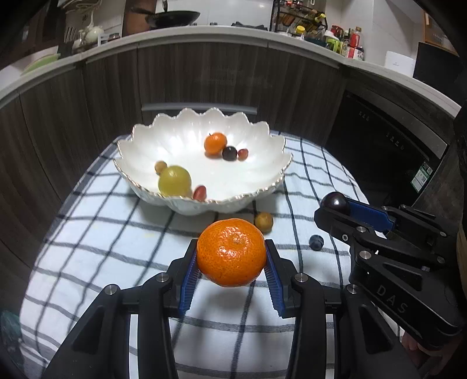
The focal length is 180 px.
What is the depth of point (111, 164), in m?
0.303
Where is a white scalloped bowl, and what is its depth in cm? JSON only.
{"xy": [263, 140], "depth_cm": 33.5}
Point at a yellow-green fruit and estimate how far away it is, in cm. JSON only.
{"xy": [174, 181], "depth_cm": 22.8}
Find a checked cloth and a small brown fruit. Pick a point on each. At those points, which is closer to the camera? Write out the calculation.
Checked cloth: at (102, 233), depth ~ 20.2 cm
Small brown fruit: at (264, 222), depth ~ 22.6 cm
Comparison: 20.2 < 22.6
Closer to the camera: checked cloth
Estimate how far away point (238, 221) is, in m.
0.113
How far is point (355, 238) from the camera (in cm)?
9.1
